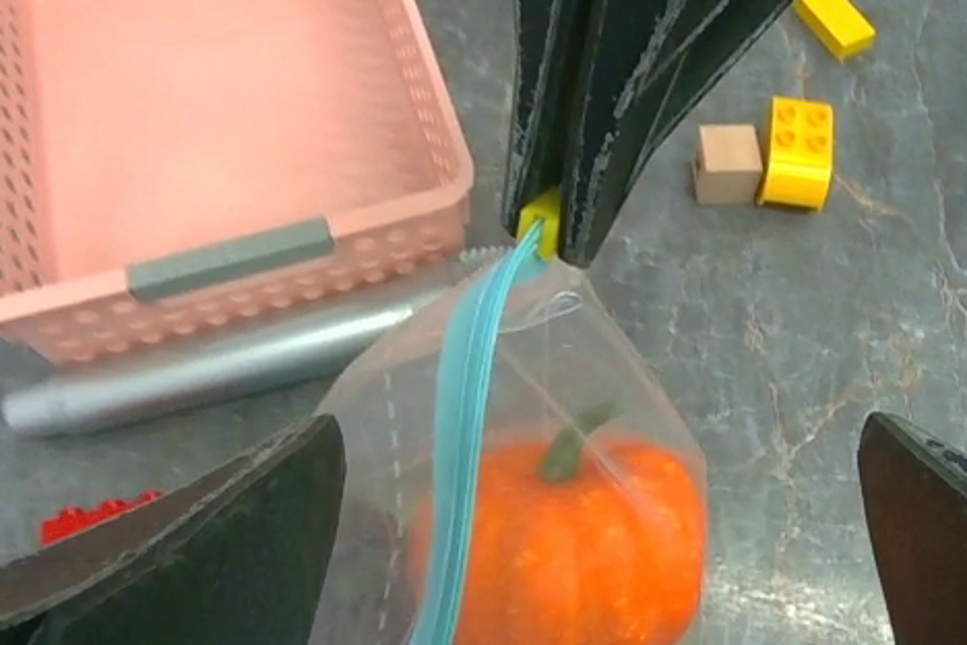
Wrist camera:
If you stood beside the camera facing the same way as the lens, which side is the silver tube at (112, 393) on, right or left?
Left

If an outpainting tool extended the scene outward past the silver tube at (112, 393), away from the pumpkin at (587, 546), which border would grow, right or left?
Left

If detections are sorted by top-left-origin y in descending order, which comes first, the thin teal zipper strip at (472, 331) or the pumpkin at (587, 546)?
The pumpkin

